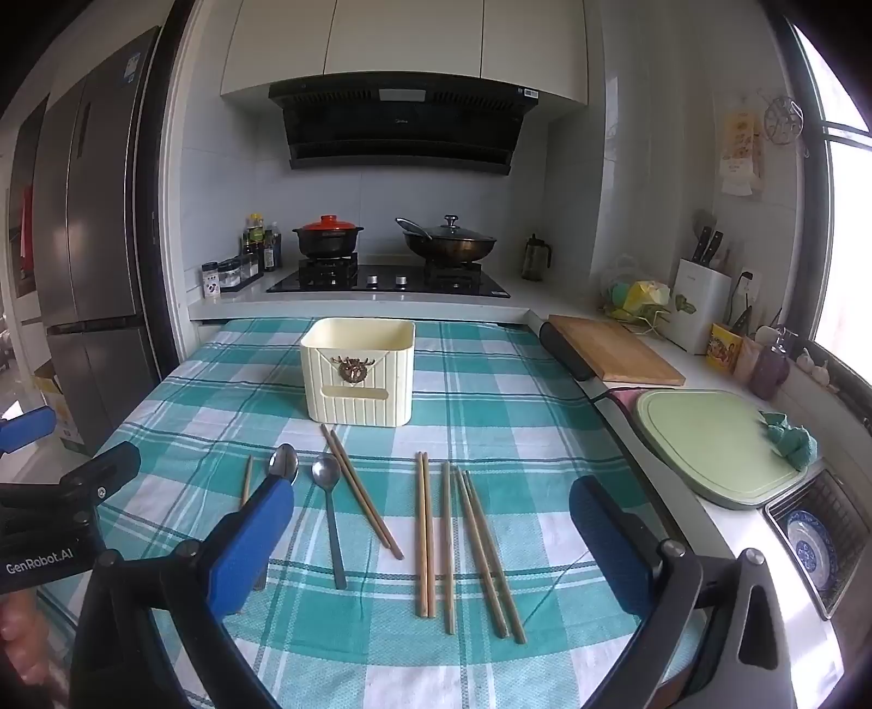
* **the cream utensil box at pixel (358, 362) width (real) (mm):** 157
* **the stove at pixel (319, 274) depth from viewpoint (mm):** 1062
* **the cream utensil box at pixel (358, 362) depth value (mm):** 443
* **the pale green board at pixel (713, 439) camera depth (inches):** 14
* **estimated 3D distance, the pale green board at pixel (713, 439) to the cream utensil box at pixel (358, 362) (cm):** 54
